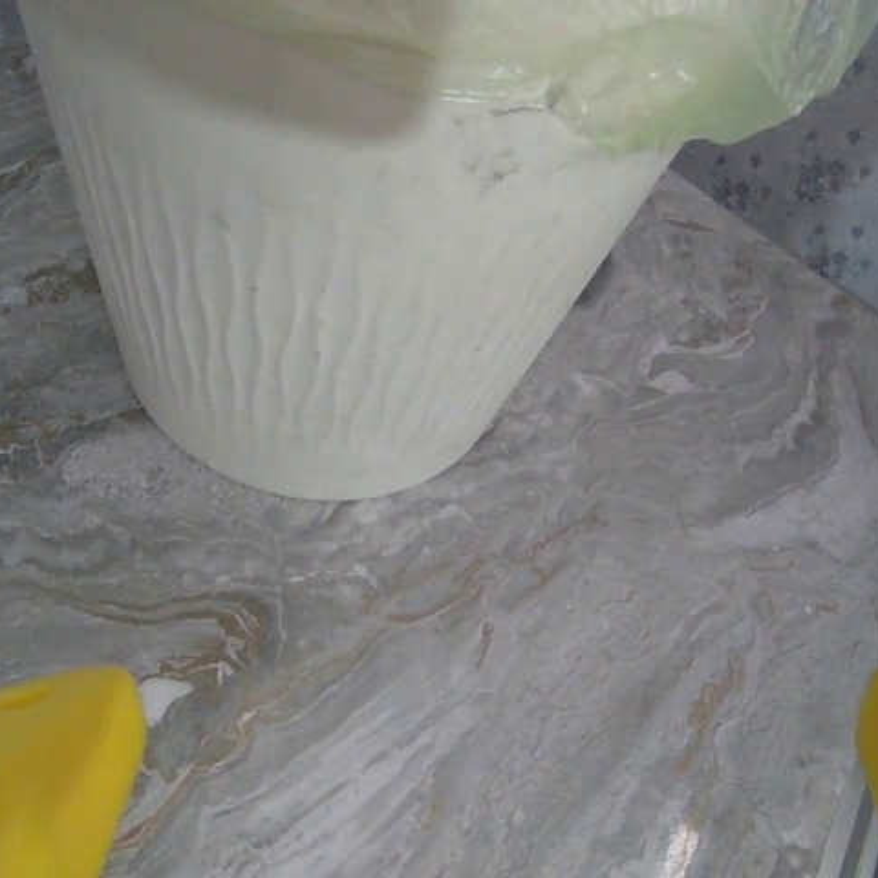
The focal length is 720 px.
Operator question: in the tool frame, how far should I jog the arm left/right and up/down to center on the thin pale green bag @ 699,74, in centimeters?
right by 4.7, up by 7.7
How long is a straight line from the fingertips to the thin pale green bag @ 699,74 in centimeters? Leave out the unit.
15.2
